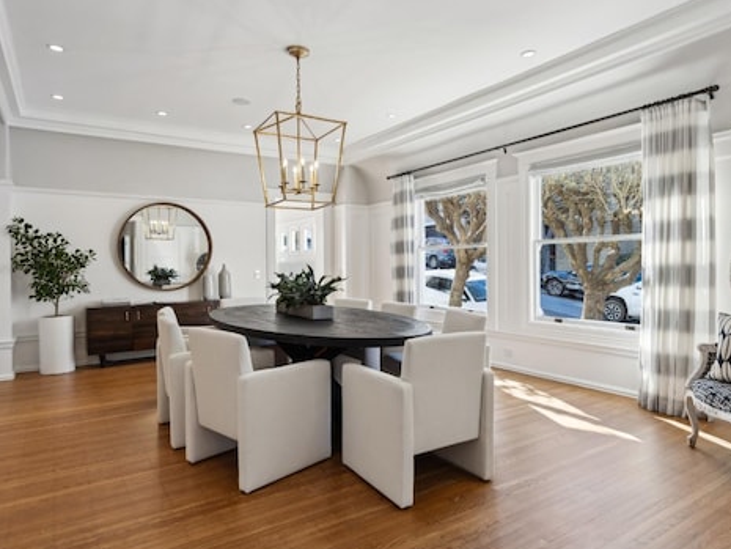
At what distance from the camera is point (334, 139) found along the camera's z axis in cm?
648

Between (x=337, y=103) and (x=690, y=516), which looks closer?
(x=690, y=516)

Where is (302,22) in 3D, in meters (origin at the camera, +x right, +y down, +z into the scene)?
(-0.44, -1.75, 3.35)

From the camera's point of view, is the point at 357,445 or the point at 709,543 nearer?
the point at 709,543

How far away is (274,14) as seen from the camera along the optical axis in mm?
3241

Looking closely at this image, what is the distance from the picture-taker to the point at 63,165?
5566 mm

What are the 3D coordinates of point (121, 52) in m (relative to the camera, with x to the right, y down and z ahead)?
(-1.93, -1.75, 3.81)

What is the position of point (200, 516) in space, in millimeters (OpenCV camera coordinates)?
(-775, 1137, 2239)

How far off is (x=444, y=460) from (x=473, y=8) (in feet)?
9.50

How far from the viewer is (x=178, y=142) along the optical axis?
20.0ft

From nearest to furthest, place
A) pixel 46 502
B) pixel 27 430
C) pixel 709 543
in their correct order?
1. pixel 709 543
2. pixel 46 502
3. pixel 27 430

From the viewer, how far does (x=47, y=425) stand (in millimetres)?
3567

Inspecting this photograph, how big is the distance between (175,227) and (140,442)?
359cm

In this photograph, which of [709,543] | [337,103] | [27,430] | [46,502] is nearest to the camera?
[709,543]

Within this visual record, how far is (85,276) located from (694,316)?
6.16 metres

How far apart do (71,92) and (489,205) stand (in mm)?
4411

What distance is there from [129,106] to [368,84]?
259 cm

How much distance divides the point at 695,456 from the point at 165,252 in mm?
5763

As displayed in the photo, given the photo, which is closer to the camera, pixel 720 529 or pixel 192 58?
pixel 720 529

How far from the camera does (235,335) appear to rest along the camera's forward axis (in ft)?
8.24

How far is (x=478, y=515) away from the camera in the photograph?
2.24 metres

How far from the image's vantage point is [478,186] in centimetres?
566

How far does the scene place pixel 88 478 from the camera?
2660mm
